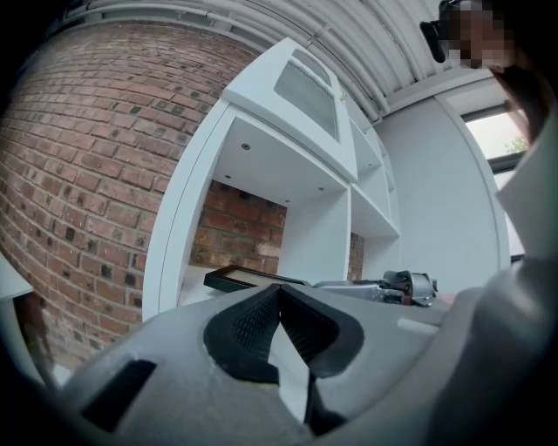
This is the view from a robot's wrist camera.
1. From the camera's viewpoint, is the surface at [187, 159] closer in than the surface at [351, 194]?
Yes
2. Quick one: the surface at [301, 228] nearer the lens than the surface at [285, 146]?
No
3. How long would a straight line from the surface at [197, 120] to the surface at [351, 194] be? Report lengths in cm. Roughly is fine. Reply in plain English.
Close to 59 cm.
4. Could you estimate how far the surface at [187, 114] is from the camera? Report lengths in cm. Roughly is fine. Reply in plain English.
Around 35 cm.
